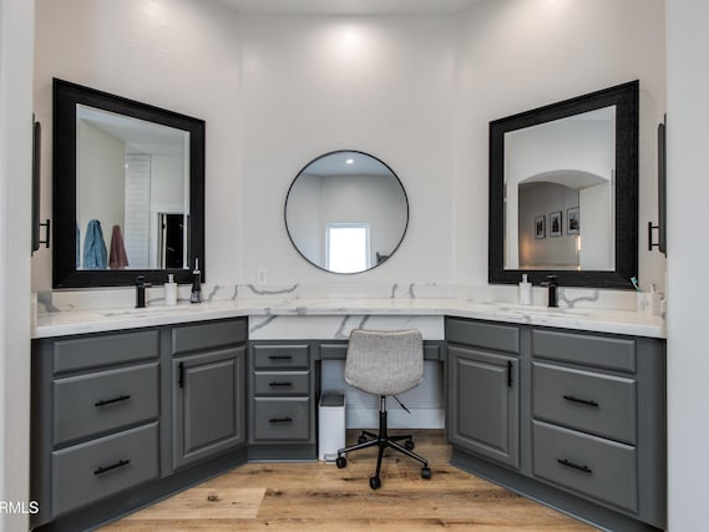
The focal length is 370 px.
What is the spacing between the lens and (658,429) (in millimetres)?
1575

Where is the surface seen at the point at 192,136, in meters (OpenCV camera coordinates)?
(-1.14, -0.91, 2.60)

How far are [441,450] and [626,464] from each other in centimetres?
110

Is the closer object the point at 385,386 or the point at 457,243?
the point at 385,386

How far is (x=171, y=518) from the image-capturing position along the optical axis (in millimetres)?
1774

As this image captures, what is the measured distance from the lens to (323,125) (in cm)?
287

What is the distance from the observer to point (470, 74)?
279cm

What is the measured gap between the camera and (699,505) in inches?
55.2

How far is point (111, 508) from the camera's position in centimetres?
176

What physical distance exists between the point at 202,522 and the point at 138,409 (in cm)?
61

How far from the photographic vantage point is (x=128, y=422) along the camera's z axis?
5.78 ft

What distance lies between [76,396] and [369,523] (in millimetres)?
1436

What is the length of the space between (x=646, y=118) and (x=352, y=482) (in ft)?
8.47

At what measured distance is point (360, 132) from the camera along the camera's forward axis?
9.44 feet

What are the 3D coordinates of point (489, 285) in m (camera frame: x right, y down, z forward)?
(0.96, 0.14, 2.69)

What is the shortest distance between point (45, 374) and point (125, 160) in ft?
4.44

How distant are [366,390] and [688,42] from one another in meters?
2.02

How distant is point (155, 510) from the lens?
184cm

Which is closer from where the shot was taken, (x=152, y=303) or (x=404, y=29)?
(x=152, y=303)

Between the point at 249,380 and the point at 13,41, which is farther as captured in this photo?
the point at 249,380

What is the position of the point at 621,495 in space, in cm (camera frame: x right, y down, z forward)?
(116, 100, 164)

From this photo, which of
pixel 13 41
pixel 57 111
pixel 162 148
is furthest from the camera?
pixel 162 148

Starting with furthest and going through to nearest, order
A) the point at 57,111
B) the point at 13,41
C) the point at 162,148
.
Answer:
the point at 162,148 > the point at 57,111 > the point at 13,41
